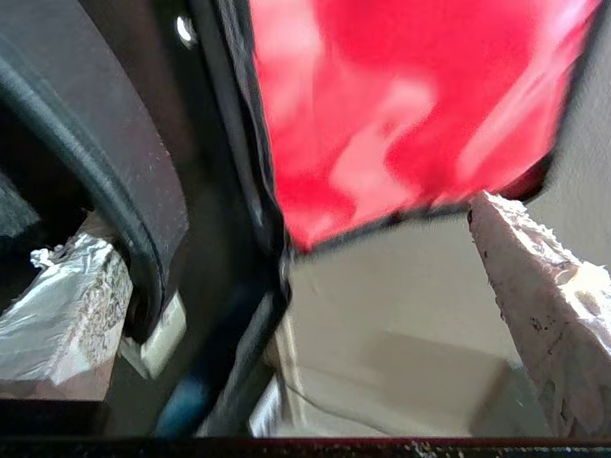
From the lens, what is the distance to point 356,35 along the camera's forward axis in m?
0.199

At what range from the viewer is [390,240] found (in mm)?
385

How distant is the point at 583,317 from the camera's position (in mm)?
75

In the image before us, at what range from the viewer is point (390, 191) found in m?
0.267

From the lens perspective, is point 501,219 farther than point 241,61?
No

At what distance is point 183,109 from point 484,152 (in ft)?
0.617

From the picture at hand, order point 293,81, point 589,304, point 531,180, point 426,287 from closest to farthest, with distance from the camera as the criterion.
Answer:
point 589,304, point 293,81, point 531,180, point 426,287

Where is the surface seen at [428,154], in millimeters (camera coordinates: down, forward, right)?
(-45, 255, 73)

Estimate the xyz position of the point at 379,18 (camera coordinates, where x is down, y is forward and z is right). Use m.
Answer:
(-0.099, 0.196, 0.034)

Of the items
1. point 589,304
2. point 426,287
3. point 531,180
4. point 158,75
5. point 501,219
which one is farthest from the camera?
point 426,287

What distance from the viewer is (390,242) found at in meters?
0.387

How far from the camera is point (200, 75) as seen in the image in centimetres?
15.4

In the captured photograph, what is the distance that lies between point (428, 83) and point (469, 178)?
2.98 inches

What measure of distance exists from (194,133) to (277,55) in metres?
0.058

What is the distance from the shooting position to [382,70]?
214 millimetres

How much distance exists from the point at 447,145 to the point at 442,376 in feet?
1.094

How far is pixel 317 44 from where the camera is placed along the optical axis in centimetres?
19.5

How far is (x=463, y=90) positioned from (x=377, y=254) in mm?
202

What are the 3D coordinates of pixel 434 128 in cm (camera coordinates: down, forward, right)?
(-5.8, 24.3, 7.4)

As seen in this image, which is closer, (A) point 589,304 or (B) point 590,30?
(A) point 589,304

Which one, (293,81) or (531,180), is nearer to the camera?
(293,81)

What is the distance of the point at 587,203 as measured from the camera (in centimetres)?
28.7

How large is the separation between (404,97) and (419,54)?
2.3 centimetres
